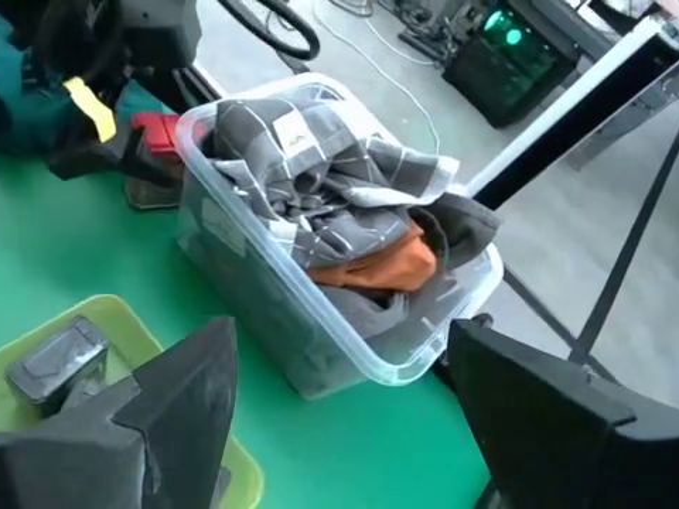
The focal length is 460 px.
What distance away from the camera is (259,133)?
0.327 m

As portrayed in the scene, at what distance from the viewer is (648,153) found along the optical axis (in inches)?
133.99

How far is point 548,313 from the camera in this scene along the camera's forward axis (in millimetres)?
2015

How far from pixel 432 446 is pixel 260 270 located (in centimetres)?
26.0

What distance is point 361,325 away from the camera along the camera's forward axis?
32.8cm

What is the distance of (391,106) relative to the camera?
2291mm

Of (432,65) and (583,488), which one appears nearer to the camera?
(583,488)

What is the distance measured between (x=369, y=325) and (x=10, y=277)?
0.977 ft

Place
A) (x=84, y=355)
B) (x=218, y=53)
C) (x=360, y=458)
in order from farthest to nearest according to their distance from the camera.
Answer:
(x=218, y=53) > (x=360, y=458) > (x=84, y=355)

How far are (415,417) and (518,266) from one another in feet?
5.799

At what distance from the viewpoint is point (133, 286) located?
0.405 meters

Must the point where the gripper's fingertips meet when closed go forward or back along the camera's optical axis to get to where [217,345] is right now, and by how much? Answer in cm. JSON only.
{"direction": "back", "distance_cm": 2.2}

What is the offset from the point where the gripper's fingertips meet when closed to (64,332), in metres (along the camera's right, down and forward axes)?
(-0.179, 0.032, 0.171)

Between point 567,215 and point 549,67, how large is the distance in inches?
29.95

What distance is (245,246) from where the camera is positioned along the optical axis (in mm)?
354

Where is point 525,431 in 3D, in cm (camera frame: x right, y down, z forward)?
(3.1, 3.0, 7.8)

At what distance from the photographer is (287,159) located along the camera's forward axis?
336 millimetres

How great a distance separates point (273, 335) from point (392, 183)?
0.167 meters

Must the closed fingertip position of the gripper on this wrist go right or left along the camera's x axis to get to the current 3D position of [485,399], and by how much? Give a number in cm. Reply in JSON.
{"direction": "right", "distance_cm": 2.6}

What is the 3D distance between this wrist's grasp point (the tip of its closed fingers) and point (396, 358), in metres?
0.219

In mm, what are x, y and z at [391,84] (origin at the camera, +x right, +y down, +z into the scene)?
(262, -879, 2396)

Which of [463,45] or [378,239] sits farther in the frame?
[463,45]

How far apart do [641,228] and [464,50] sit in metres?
1.457

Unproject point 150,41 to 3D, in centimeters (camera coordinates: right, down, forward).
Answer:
(-12.8, -14.4, 30.0)

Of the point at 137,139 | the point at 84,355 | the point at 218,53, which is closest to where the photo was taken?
the point at 84,355

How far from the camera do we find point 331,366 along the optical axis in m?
0.354
